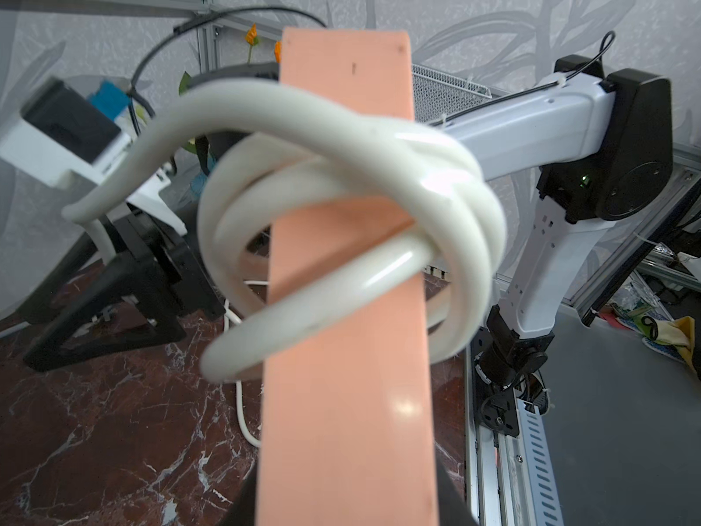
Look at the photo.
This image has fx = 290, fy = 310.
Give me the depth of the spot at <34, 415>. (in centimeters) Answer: 36.2 centimeters
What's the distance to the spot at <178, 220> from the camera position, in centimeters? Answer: 21.0 centimeters
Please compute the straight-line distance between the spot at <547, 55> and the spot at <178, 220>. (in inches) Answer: 26.1 inches
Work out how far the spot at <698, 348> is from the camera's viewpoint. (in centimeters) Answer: 64.2 centimeters
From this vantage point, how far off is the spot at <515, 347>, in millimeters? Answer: 440 millimeters
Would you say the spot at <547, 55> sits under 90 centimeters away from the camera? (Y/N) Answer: Y
